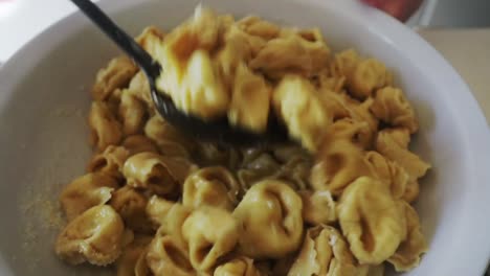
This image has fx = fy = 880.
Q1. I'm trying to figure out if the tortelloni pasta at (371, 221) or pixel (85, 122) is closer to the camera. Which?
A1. The tortelloni pasta at (371, 221)

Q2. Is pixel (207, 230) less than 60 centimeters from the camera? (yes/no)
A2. Yes

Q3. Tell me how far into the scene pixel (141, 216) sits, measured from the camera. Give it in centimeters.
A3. About 43.3 centimeters

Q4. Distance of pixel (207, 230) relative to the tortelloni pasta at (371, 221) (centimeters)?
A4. About 7.6 centimeters

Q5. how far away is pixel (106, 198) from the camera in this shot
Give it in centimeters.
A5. About 42.7 centimeters

